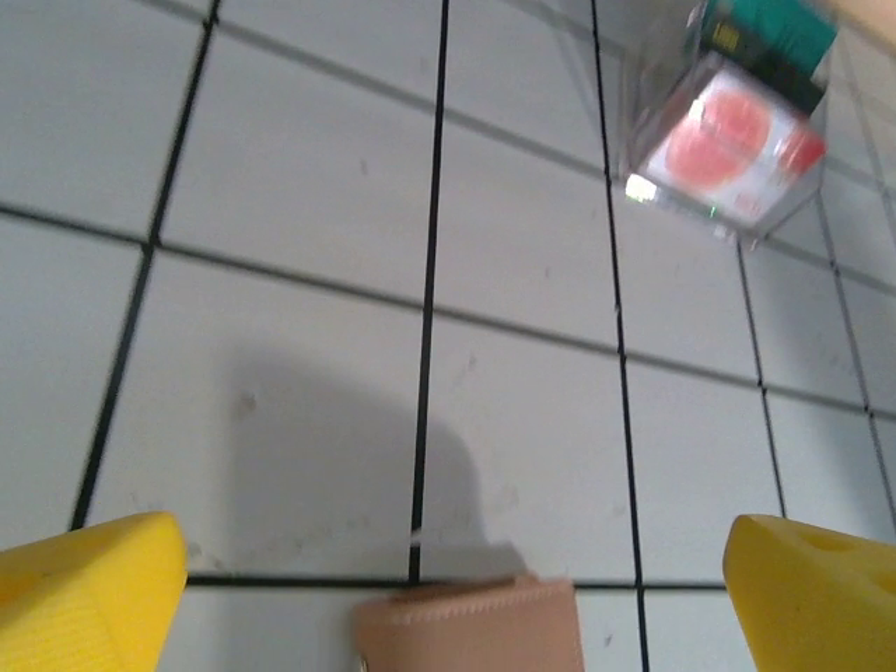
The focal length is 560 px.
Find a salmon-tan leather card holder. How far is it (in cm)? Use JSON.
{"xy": [511, 623], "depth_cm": 17.2}
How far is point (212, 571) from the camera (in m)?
0.159
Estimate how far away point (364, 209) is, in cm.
22.0
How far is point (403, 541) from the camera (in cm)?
18.6
